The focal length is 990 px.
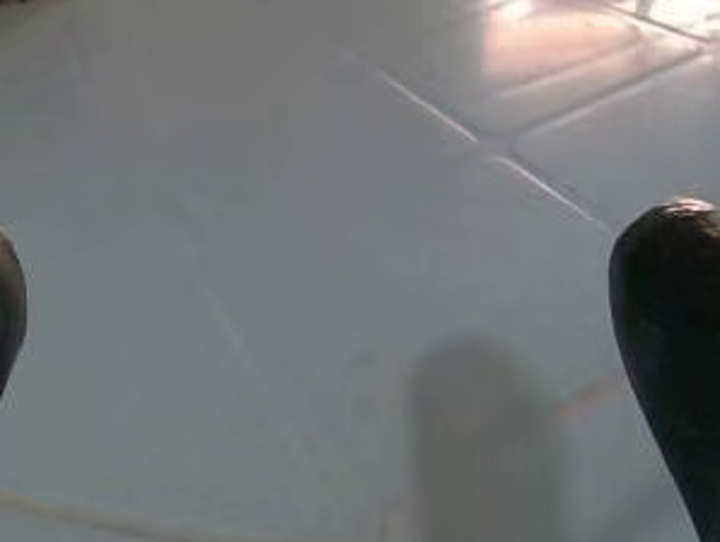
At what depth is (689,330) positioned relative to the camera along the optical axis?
8.5cm

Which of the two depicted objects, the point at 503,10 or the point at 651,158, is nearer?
the point at 651,158

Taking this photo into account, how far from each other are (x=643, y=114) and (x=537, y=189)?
0.061 m

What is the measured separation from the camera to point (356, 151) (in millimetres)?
341

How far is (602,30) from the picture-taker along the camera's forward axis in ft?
1.344

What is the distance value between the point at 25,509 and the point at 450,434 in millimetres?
93

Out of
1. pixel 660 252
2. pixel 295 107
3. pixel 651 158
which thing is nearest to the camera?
pixel 660 252

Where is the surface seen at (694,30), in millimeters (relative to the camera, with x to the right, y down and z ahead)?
(130, -95, 394)

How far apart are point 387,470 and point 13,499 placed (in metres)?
0.082

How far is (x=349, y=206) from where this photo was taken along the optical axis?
1.005 feet

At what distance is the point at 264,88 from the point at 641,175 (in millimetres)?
172

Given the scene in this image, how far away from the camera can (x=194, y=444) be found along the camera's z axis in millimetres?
220

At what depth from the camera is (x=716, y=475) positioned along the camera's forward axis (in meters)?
0.086

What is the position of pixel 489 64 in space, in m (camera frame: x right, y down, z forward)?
(0.051, -0.083, 0.395)

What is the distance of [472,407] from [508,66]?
20.5 cm

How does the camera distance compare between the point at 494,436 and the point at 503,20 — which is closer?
the point at 494,436

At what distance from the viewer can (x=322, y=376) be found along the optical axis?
0.769 feet

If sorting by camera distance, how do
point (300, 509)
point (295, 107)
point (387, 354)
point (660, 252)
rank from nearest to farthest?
point (660, 252) → point (300, 509) → point (387, 354) → point (295, 107)

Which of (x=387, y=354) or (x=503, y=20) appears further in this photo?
(x=503, y=20)

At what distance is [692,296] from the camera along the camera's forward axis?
85 millimetres

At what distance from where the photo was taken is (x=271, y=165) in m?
0.341

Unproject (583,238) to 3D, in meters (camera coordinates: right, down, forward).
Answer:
(0.060, -0.009, 0.273)

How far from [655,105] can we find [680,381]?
0.875ft
